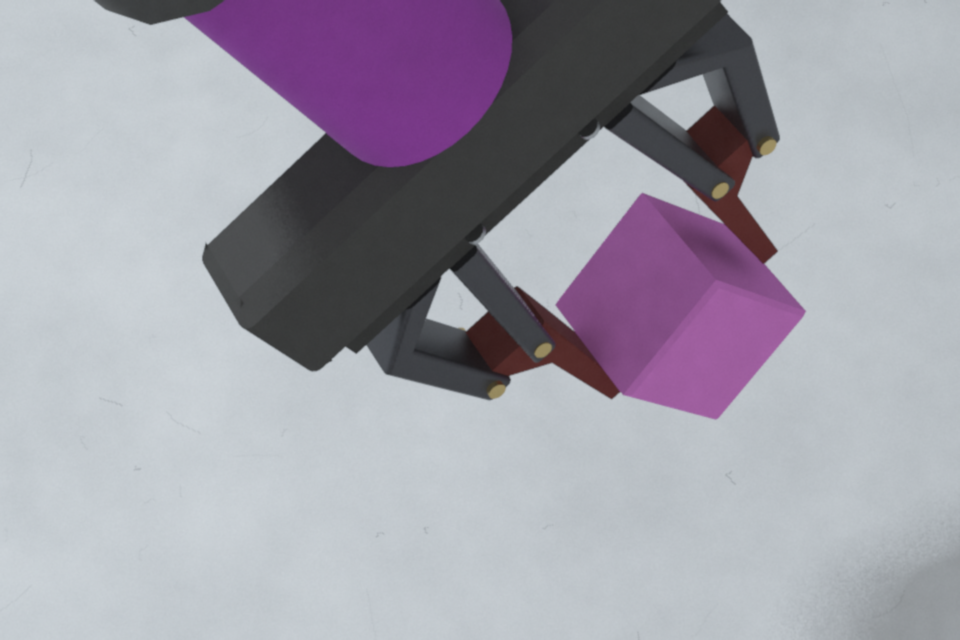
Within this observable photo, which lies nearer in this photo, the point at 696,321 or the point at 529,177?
the point at 529,177

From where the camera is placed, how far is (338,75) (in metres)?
0.370

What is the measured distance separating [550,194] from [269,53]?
14.57 inches

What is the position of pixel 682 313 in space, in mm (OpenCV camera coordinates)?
(49, -2, 477)

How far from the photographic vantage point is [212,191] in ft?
2.399

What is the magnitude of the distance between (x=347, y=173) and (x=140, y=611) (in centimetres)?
28.6

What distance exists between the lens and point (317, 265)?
0.411m

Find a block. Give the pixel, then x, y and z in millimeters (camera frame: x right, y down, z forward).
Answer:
[678,309], at (48, -3, 479)

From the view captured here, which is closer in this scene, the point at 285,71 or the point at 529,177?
the point at 285,71

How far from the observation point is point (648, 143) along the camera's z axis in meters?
0.440

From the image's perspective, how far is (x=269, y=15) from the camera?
35.3 centimetres

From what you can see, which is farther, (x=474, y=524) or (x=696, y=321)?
(x=474, y=524)

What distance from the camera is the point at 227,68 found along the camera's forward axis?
758 millimetres

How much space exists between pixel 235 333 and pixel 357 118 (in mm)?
328

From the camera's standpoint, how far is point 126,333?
703mm

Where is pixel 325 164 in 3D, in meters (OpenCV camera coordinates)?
(-0.033, -0.033, 0.415)

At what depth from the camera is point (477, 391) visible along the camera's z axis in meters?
0.471

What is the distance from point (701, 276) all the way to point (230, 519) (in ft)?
0.819
